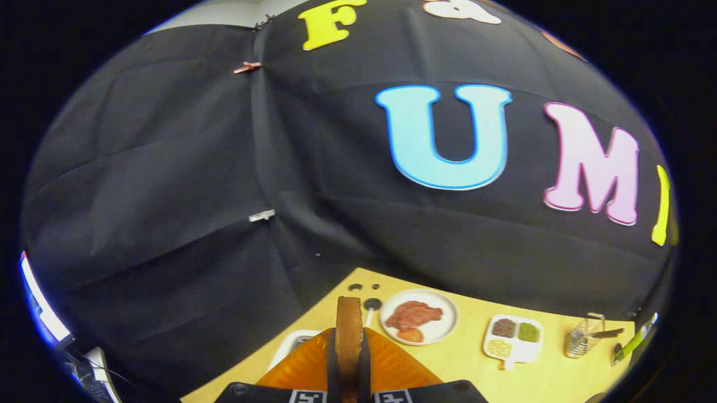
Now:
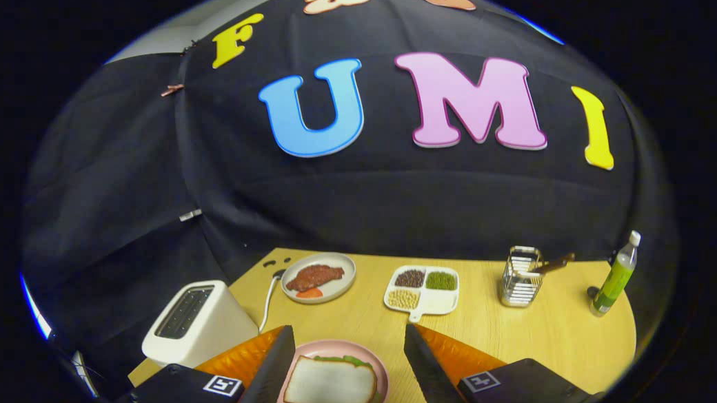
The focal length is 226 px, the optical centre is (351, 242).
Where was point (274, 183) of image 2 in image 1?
[377, 202]
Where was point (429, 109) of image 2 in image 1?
[567, 170]
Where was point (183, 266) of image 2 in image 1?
[243, 271]
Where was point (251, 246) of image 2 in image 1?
[325, 258]
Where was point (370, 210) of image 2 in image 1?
[479, 253]
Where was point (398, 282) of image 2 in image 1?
[494, 330]
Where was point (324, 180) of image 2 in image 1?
[441, 214]
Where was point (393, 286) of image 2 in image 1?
[491, 334]
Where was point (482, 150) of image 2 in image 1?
[589, 219]
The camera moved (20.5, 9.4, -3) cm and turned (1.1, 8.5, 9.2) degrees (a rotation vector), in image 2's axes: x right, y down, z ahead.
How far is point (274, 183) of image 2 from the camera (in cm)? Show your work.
In image 1: (377, 202)
Lens distortion: too large to triangulate
Depth by eye ≈ 67.0 cm
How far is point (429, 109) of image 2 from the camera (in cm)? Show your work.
In image 1: (567, 170)
Lens distortion: too large to triangulate
Depth by eye ≈ 39.4 cm
